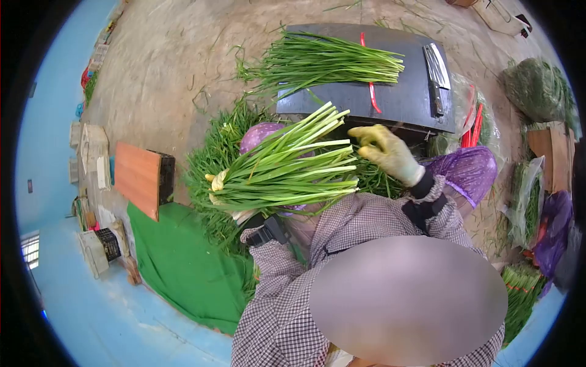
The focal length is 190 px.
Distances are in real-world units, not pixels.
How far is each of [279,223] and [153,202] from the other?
75.4 cm

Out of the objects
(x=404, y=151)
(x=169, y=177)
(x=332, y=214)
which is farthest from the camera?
(x=169, y=177)

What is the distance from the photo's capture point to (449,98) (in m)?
0.43

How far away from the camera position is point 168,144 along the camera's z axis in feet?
3.21

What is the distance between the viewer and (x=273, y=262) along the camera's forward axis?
396mm

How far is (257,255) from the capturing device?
40.3cm

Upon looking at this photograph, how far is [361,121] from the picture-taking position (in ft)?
1.68

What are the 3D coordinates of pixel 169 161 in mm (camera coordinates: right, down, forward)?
(-770, -141, 892)

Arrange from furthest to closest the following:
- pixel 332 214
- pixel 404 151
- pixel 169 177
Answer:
pixel 169 177 > pixel 332 214 > pixel 404 151

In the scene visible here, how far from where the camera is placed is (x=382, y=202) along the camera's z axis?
17.72 inches

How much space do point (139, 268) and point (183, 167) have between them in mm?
1254

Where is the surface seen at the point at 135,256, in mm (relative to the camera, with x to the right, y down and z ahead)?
(-1614, 683, 1172)

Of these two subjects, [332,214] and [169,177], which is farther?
[169,177]

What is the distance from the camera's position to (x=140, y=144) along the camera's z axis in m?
1.01

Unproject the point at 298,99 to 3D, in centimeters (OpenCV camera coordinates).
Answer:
(-1.1, -26.3, 53.5)

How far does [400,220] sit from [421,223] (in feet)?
0.23

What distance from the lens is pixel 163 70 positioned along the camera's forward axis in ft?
2.92

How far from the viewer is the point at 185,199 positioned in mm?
1007

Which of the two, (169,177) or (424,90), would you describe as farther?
(169,177)

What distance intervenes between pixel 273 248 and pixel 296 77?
1.604ft

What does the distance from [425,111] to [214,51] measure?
115.6cm

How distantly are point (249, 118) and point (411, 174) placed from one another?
0.75 m
